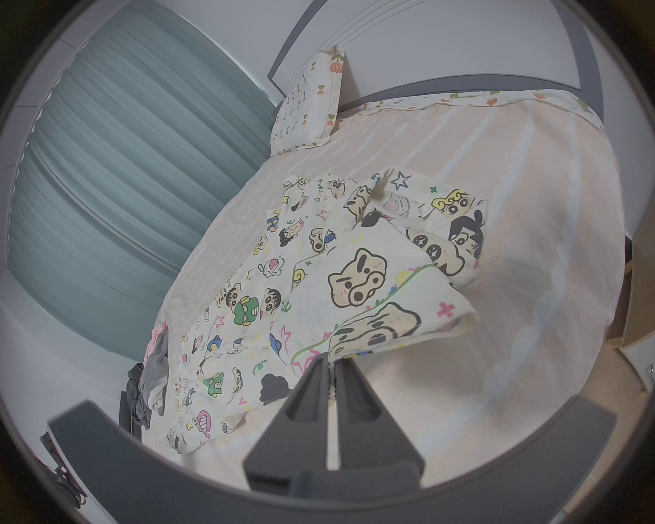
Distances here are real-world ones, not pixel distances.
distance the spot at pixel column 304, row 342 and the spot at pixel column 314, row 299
roughly 36 millimeters
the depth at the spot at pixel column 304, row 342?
roughly 132 millimeters
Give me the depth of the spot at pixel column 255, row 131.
roughly 1218 millimeters
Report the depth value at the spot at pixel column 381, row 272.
roughly 122 millimeters
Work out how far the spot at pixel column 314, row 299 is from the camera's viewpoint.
roughly 145 millimeters
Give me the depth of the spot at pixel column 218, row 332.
roughly 289 millimeters
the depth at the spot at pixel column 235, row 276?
roughly 344 millimeters
